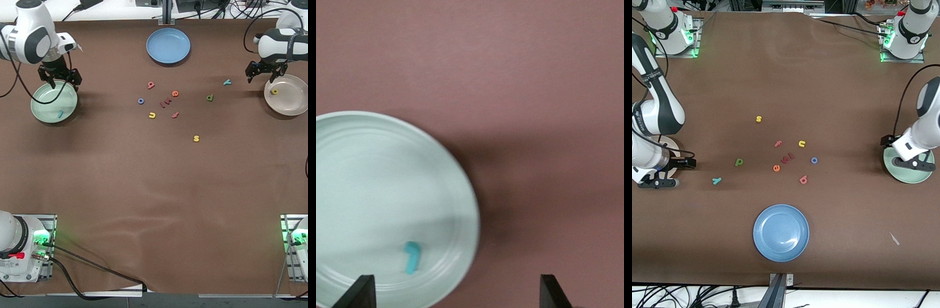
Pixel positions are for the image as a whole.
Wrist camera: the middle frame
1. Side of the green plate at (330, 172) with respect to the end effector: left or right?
left
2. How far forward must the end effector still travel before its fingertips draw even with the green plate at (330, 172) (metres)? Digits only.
0.092
